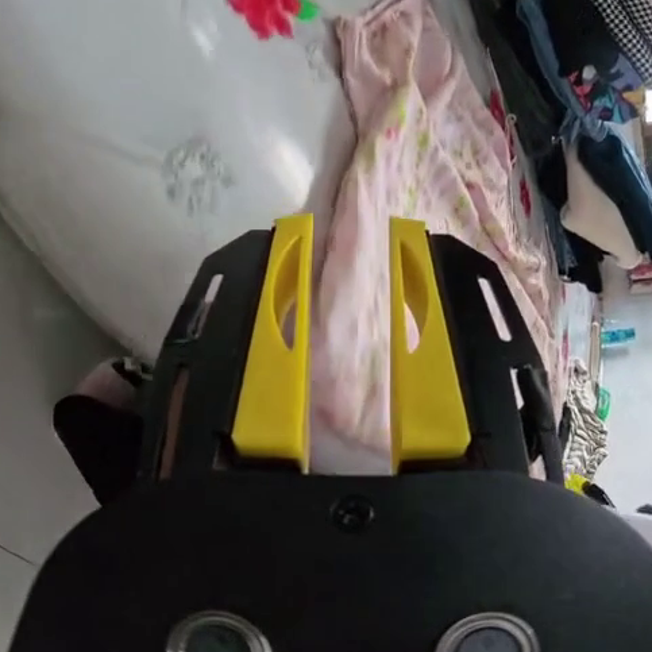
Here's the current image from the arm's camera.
1. What distance is the point at (200, 406) from the camera at?
7.5 centimeters
2. What depth does the camera see the point at (274, 351) at?
8.3 centimeters
3. Which sits closer to the camera, the point at (489, 377) or the point at (473, 74), in this frame?
the point at (489, 377)
4. How far away does the point at (556, 141) sit from the point where this was shot?
62.7 centimeters
5. Estimate depth: the point at (207, 120).
16.5 centimeters
6. Depth estimate for the point at (627, 375), please.
174.6 centimeters
7. How much distance lies between the point at (200, 406) and the point at (473, 74), point to point?
58.3 centimeters
